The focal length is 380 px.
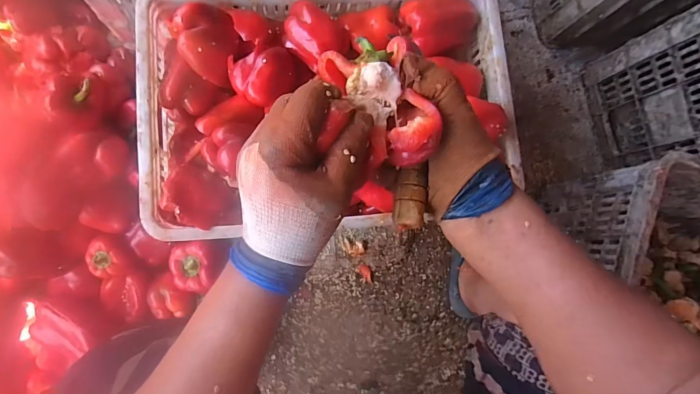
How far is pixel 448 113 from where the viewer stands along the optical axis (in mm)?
302

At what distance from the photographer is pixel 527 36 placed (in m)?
0.899

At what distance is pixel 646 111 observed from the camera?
79.5 cm

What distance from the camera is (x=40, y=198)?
546 millimetres

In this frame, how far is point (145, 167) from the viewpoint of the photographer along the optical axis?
1.513 feet

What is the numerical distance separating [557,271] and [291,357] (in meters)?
0.595

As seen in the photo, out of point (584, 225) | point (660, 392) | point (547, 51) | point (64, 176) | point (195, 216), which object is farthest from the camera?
point (547, 51)

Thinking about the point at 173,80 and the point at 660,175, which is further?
the point at 660,175

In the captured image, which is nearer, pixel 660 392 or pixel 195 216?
pixel 660 392

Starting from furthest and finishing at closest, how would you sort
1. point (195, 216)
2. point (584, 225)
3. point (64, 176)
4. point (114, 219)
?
point (584, 225)
point (114, 219)
point (64, 176)
point (195, 216)

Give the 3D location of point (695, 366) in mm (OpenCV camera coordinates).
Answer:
(229, 113, 286)

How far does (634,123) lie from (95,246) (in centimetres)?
104.6

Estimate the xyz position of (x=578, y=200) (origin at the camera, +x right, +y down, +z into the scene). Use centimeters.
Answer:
(40.9, 0.5, 74.4)

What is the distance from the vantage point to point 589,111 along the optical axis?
0.899 metres

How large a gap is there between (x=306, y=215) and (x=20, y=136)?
601 millimetres

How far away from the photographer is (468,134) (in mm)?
303

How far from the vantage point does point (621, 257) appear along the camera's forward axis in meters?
0.606

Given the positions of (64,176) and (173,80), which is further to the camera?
(64,176)

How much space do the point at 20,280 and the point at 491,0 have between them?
2.889ft

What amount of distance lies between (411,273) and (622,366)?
1.711ft

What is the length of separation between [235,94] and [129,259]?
1.210 ft

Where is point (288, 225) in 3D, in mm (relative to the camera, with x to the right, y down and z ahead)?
(-42, 19, 254)

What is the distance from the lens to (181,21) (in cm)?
48.4
